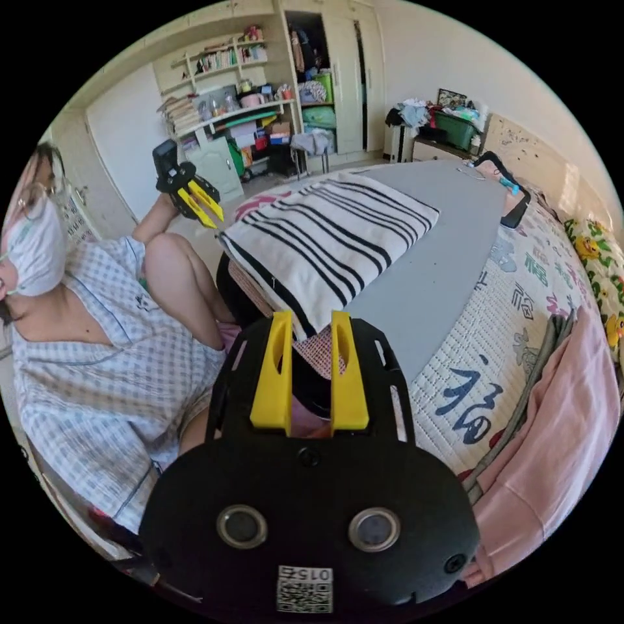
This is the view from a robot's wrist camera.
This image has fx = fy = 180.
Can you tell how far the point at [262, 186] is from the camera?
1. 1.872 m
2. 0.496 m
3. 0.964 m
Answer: 1.
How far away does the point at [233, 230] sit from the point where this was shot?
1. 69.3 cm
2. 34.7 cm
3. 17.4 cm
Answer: 2.
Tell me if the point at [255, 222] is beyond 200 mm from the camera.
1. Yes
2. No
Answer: 1.
